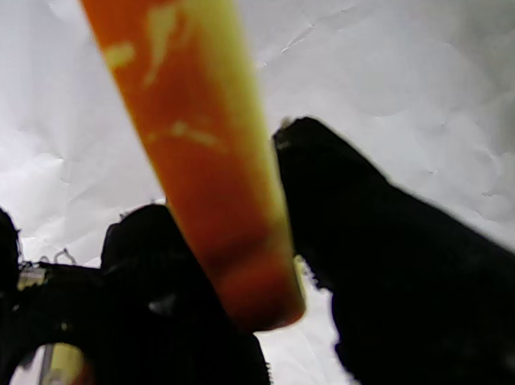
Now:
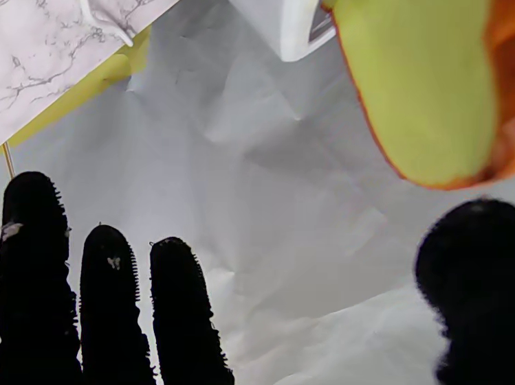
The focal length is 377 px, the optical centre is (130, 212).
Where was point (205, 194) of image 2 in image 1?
[42, 73]
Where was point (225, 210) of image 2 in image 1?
[61, 93]
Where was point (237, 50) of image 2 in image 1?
out of view
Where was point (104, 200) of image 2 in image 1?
out of view
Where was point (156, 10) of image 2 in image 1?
out of view
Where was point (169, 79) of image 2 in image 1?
out of view
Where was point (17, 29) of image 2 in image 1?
out of view
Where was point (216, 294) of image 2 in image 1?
[42, 178]
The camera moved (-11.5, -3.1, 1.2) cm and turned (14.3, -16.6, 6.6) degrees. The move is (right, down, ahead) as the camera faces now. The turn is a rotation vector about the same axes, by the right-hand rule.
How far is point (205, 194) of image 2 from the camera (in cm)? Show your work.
Match in image 1: (42, 73)
Lens distortion: small
With the camera's turn undone = (42, 73) rotated by (-14.3, 16.6, -6.6) degrees = (146, 179)
Parallax in x = 146 - 205 = -59 px
Pixels from centre = 146 - 130 = 16 px
Depth = (focal length × move right - pixels from centre × move ahead) / parallax = (377 × (-11.5) - 16 × 1.2) / (-59) = (-4335.5 - 19.2) / (-59) = -4354.7 / (-59) = 73.8 cm
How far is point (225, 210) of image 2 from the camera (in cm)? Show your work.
Match in image 1: (61, 93)
Lens distortion: small
With the camera's turn undone = (61, 93) rotated by (-14.3, 16.6, -6.6) degrees = (165, 194)
Parallax in x = 165 - 225 = -60 px
Pixels from centre = 165 - 130 = 35 px
Depth = (focal length × move right - pixels from centre × move ahead) / parallax = (377 × (-11.5) - 35 × 1.2) / (-60) = (-4335.5 - 42) / (-60) = -4377.5 / (-60) = 73.0 cm
